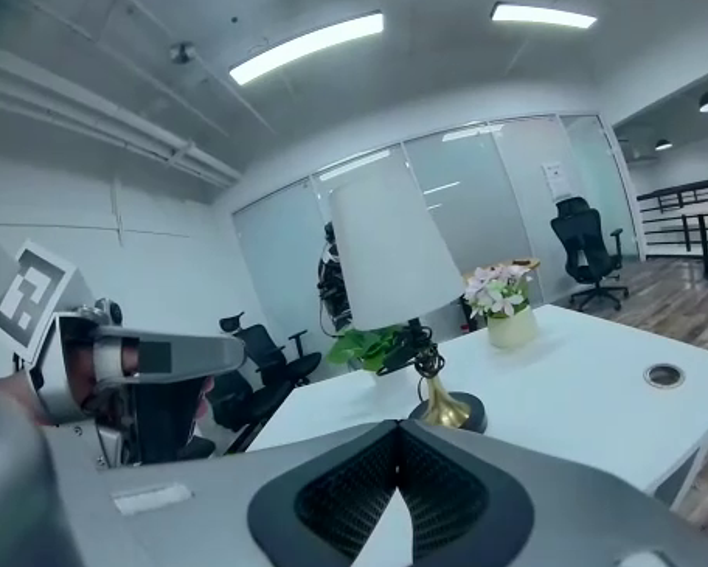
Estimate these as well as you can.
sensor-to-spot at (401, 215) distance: 0.25 m
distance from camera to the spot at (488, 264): 2.21 m
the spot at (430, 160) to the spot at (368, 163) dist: 0.66 m
